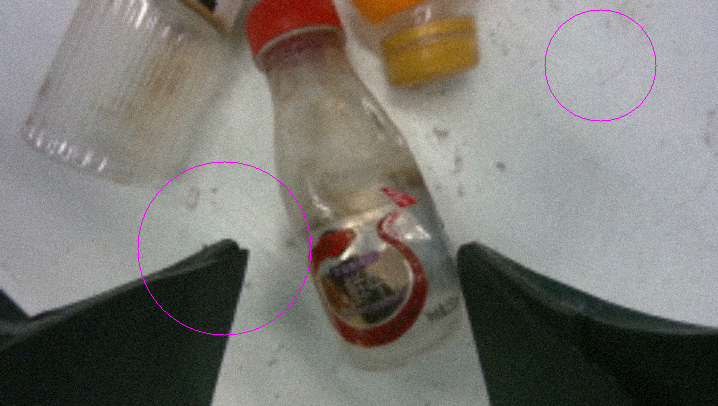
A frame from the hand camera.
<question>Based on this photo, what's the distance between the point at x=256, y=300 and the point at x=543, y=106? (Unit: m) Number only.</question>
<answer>0.170</answer>
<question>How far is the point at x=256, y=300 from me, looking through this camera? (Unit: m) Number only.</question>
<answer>0.188</answer>
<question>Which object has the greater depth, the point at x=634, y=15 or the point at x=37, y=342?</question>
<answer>point at x=634, y=15</answer>
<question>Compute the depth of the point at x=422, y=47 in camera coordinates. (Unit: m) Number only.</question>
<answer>0.142</answer>
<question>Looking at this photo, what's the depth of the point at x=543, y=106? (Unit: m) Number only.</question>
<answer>0.178</answer>
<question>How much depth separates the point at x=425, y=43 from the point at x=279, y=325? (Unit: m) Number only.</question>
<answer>0.046</answer>
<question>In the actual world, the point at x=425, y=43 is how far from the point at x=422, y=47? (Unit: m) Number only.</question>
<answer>0.002</answer>
